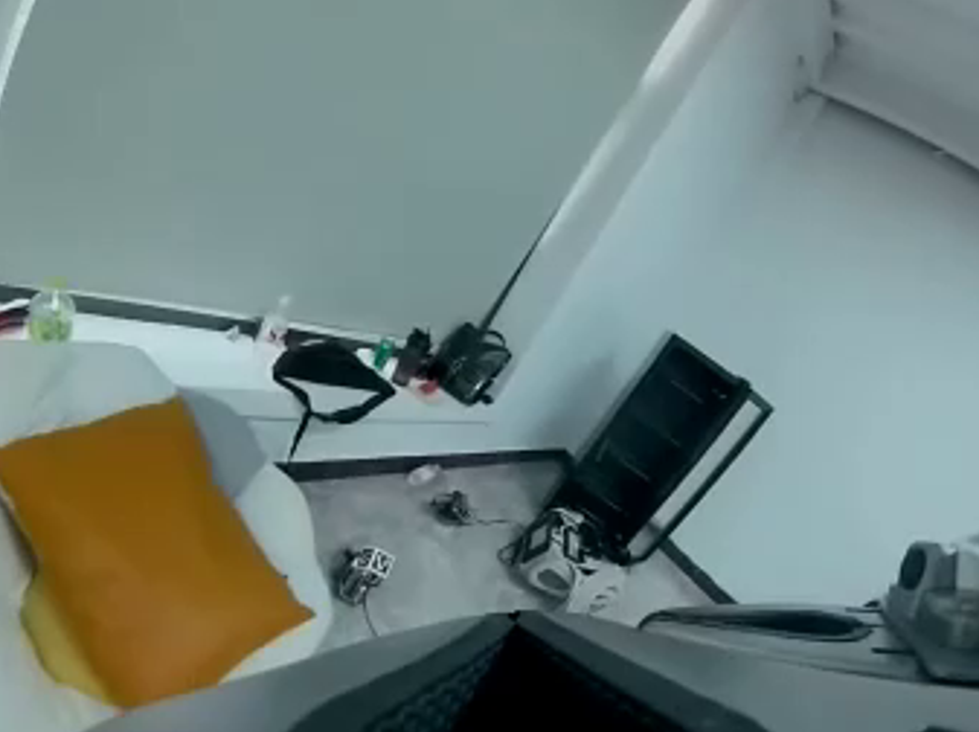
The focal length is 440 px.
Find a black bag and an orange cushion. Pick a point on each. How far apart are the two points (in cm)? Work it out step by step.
Black bag: at (318, 361), depth ≈ 127.8 cm
Orange cushion: at (164, 588), depth ≈ 54.1 cm
Difference in the image plane ≈ 41.9 cm
Depth difference = 127.8 − 54.1 = 73.7 cm
Straight-line distance = √(difference in the image plane² + depth difference²) = √(41.9² + 73.7²) = 84.8 cm
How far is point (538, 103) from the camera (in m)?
1.304
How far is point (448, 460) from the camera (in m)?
1.958
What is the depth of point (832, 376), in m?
1.902
